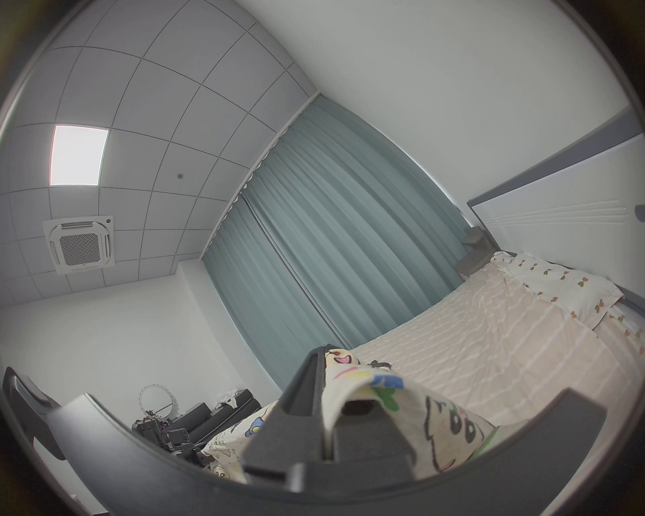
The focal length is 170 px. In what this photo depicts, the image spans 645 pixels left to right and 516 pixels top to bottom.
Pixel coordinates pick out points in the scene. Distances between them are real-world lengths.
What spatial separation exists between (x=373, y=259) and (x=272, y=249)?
122.6 cm

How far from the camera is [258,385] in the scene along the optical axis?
7.256 ft

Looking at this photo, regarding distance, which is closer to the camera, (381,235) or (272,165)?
(381,235)

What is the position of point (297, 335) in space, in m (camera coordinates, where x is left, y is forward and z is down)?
(0.311, 2.103, 0.986)

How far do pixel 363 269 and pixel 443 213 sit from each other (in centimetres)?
90.8

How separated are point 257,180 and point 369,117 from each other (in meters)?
1.599

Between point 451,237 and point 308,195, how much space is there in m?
1.500

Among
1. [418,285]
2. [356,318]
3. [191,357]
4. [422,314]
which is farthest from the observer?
[191,357]

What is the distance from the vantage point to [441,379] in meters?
0.528

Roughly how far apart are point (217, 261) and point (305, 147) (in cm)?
226.5

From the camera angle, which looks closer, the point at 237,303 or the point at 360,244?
the point at 360,244

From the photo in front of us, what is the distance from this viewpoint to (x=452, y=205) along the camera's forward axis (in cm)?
128.2

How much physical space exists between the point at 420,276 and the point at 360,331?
832 mm

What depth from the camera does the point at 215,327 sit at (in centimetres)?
235.8

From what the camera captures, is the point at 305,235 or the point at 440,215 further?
the point at 305,235

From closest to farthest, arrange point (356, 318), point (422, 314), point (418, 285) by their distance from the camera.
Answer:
1. point (422, 314)
2. point (418, 285)
3. point (356, 318)

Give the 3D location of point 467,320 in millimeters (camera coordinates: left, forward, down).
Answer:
(-749, 696, 317)

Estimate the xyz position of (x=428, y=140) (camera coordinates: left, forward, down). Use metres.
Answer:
(-0.680, 0.869, -0.752)

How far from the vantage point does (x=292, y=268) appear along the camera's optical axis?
202.5 cm

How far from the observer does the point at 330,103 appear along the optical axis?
162.0 centimetres

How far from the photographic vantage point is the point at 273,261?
2.139 m

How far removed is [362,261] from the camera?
5.471 ft

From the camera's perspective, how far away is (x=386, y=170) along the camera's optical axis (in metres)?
1.494
